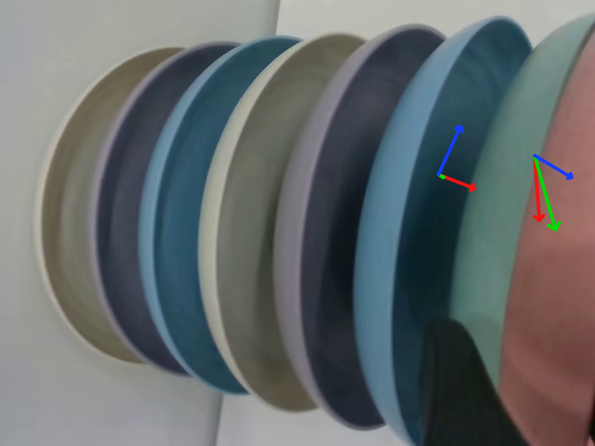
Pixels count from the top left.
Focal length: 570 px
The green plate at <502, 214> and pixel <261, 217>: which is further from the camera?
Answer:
pixel <261, 217>
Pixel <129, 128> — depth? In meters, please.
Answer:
0.27 m
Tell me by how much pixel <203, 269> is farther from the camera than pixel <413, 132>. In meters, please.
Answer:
0.05 m
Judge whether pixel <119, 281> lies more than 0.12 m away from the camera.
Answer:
yes
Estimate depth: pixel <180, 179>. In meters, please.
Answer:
0.25 m
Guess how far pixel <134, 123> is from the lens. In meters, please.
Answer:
0.27 m
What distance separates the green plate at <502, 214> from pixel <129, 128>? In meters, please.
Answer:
0.17 m
